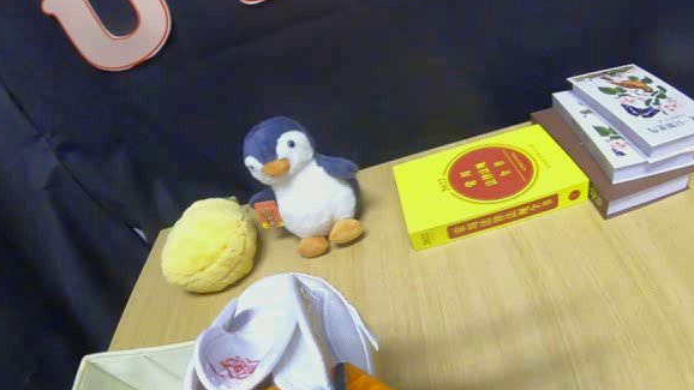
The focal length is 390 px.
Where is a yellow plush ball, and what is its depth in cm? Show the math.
Position in the image: (213, 240)
Endpoints: (163, 245), (256, 245)
Size in pixels = 256 - 163 = 93 px
True size ≈ 14.0 cm
Distance = focal length · true size / size in pixels = 390 · 14.0 / 93 = 58.7 cm
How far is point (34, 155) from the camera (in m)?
0.814
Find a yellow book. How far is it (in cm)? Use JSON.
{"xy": [480, 186], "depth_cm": 51.0}
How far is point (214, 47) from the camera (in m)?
0.673
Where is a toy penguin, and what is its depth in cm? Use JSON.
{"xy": [315, 192], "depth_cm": 55.0}
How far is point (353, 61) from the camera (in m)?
0.667
